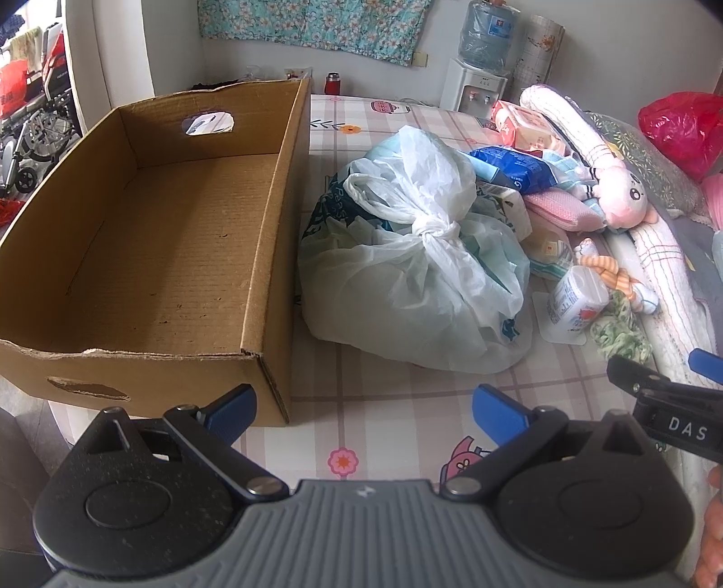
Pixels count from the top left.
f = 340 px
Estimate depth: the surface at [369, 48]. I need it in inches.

Approximately 57.1 in.

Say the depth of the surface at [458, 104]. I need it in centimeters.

Estimated at 152.3 cm.

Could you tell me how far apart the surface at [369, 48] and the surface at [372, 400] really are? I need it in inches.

Roughly 75.1 in.

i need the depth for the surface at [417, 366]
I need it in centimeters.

The depth is 27.4 cm.

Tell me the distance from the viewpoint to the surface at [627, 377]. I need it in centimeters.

About 14.8 cm.

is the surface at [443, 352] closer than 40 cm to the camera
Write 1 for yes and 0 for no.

1

